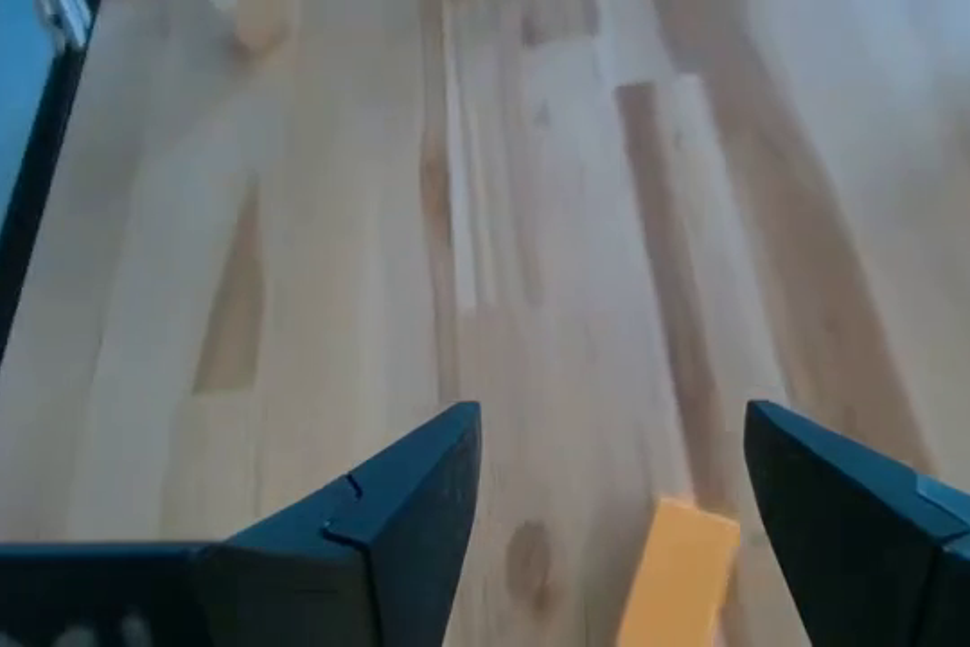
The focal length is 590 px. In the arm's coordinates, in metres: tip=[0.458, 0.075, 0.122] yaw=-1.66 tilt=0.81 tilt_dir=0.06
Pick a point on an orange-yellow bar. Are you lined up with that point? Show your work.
Orange-yellow bar: at (678, 567)
Spot straight below the gripper: (641, 514)
Error right in the image ≈ 0.012 m
Error up in the image ≈ -0.019 m
Image right, in the arm's axes = (cos(yaw), sin(yaw)) = (cos(-1.66), sin(-1.66)) = (-0.089, -0.996)
Image up, in the arm's axes = (-sin(yaw), cos(yaw)) = (0.996, -0.089)
Move = error right * image right + error up * image up = 0.012 * (-0.089, -0.996) + (-0.019) * (0.996, -0.089) = (-0.020, -0.010) m
Goal = tip + move = (0.458, 0.075) + (-0.020, -0.010) = (0.438, 0.065) m
Distance to move = sqrt((-0.020)^2 + (-0.010)^2) = 0.022 m
Lined up (within 0.02 m)? 0.022 >= 0.02, so no
